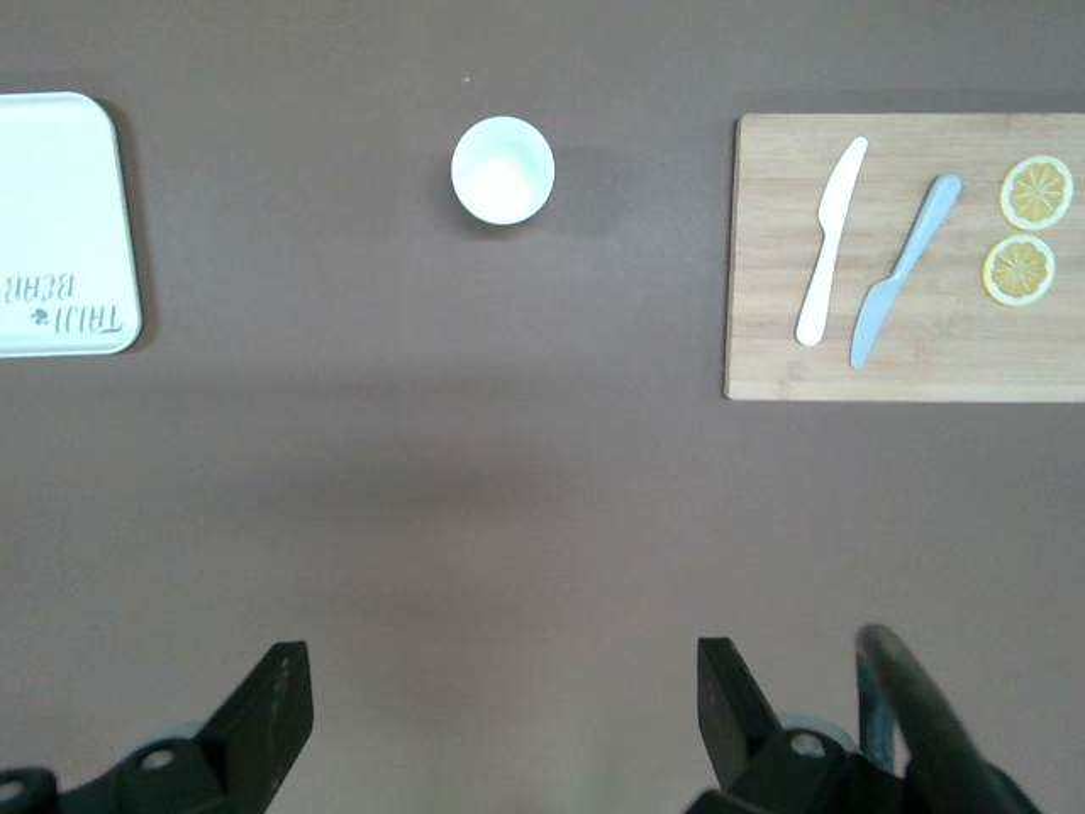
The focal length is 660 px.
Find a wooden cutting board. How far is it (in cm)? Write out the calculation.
Location: (951, 346)
Opposite edges: (905, 114), (905, 399)
Apparent size = 399 − 114 = 285 px
Physical size ≈ 23.8 cm
Distance = focal length × physical size / apparent size = 660 × 23.8 / 285 = 55.1 cm
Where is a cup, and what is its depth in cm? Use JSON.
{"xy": [502, 160], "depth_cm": 54.7}
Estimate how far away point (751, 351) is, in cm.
56.9
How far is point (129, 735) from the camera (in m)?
0.656
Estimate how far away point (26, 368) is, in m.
0.599
